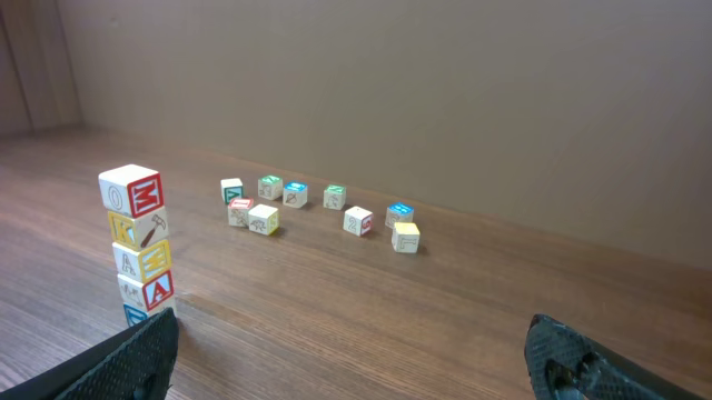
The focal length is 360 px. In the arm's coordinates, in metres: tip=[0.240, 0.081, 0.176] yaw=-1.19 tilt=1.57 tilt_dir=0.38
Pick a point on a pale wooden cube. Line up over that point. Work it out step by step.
Pale wooden cube: pixel (263, 215)
Spot straight below the gripper: below the picture
Gap right in the picture ≈ -0.107 m
Gap up in the picture ≈ 0.364 m
Picture right, in the arm's axes = (cos(yaw), sin(yaw)) = (cos(-1.19), sin(-1.19)) = (0.372, -0.928)
Picture up, in the arm's axes = (-sin(yaw), cos(yaw)) = (0.928, 0.372)
Move = gap right × picture right + gap up × picture up = -0.107 × (0.372, -0.928) + 0.364 × (0.928, 0.372) = (0.298, 0.235) m
Goal = tip + move = (0.240, 0.081) + (0.298, 0.235) = (0.538, 0.316) m
Length of the move = √(0.298² + 0.235²) = 0.380 m
Lined up before moving (within 0.02 m)? 0.380 ≥ 0.02, so no
